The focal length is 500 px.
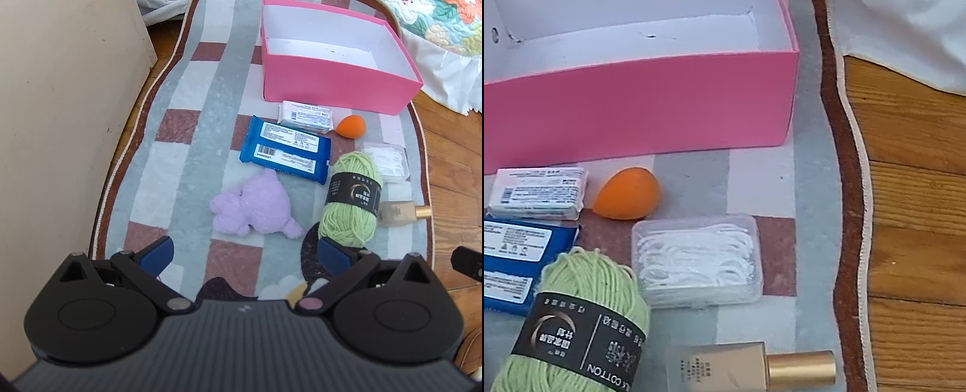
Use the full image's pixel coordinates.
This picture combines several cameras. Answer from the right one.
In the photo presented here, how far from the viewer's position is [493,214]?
0.392 meters

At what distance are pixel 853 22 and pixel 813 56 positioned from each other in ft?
0.213

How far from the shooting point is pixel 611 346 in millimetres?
281

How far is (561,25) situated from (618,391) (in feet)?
1.395

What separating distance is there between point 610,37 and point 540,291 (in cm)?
33.8

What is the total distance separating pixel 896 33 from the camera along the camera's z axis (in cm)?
50.2

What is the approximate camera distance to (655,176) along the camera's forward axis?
16.80 inches

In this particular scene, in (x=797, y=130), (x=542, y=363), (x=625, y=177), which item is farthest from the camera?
(x=797, y=130)

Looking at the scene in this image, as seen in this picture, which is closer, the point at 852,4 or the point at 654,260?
the point at 654,260

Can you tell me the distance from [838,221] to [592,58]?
305 mm

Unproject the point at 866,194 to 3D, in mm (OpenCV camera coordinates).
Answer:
(120, -4, 422)

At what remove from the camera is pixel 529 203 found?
387 mm

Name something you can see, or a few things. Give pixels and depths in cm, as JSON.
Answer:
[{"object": "small white packet", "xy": [539, 191], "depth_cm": 39.3}, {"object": "frosted bottle", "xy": [721, 375], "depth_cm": 29.8}, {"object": "smooth orange egg-shaped sponge", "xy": [627, 193], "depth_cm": 37.8}, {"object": "open pink box", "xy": [618, 111], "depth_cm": 38.8}]

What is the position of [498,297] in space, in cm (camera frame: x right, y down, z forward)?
(-16.8, 7.0, 34.3)

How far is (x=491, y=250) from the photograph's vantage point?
37.0 cm

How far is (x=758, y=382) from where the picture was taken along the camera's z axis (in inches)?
11.65

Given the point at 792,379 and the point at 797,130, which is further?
the point at 797,130

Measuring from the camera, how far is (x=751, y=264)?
0.348m
